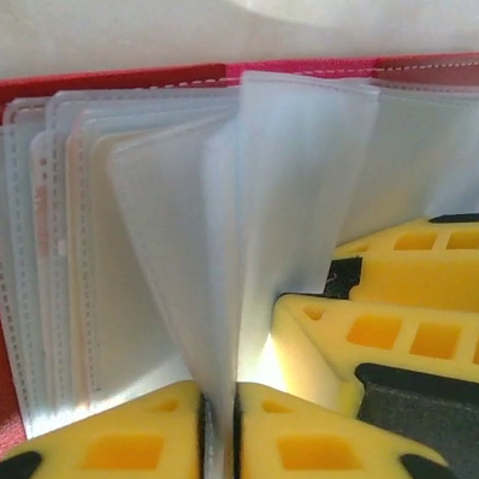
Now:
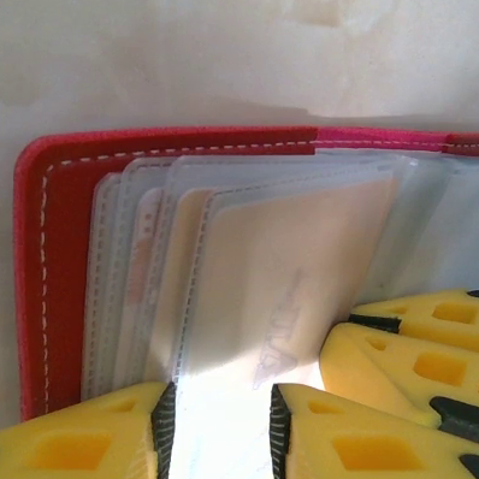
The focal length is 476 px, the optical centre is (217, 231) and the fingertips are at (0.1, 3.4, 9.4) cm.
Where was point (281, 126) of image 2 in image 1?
[180, 66]
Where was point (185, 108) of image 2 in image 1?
[70, 49]
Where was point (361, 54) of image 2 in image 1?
out of view
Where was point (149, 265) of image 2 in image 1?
[50, 213]
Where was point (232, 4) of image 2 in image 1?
out of view
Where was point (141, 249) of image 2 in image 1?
[41, 198]
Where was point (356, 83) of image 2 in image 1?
[264, 7]
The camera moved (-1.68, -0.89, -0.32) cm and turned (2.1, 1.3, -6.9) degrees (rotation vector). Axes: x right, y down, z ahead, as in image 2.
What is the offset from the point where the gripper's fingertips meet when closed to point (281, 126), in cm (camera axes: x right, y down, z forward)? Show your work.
In image 1: (180, 66)
Lens distortion: small
Without the rotation = (180, 66) rotated by (-2.1, -1.3, 6.9) degrees = (189, 81)
Parallax in x = 189 - 281 = -92 px
Pixels from centre = 189 - 217 = -28 px
Depth = (focal length × move right - pixels from centre × move ahead) / parallax = (476 × (-1.68) - (-28) × (-0.32)) / (-92) = (-799.68 - 8.96) / (-92) = -808.64 / (-92) = 8.8 cm
Right of the camera = (x - centre x) × depth / focal length = (281 - 217) × 8.8 / 476 = 1.2 cm
Down from the camera = (y - centre y) × depth / focal length = (126 - 231) × 8.8 / 476 = -1.9 cm
From the fingertips = (right, down, depth) - fingertips = (1.2, -1.9, 8.8) - (0.1, 3.4, 9.4) = (1.1, -5.3, -0.6) cm
Would closing now pinch that exact spot? no
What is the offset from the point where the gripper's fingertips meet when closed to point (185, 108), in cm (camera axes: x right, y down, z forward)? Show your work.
In image 1: (70, 49)
Lens distortion: small
Without the rotation = (70, 49) rotated by (-2.1, -1.3, 6.9) degrees = (82, 51)
Parallax in x = 82 - 185 = -103 px
Pixels from centre = 82 - 217 = -135 px
Depth = (focal length × move right - pixels from centre × move ahead) / parallax = (476 × (-1.68) - (-135) × (-0.32)) / (-103) = (-799.68 - 43.2) / (-103) = -842.88 / (-103) = 8.2 cm
Right of the camera = (x - centre x) × depth / focal length = (185 - 217) × 8.2 / 476 = -0.6 cm
Down from the camera = (y - centre y) × depth / focal length = (108 - 231) × 8.2 / 476 = -2.1 cm
From the fingertips = (right, down, depth) - fingertips = (-0.6, -2.1, 8.2) - (0.1, 3.4, 9.4) = (-0.7, -5.5, -1.2) cm
Would closing now pinch that exact spot? no
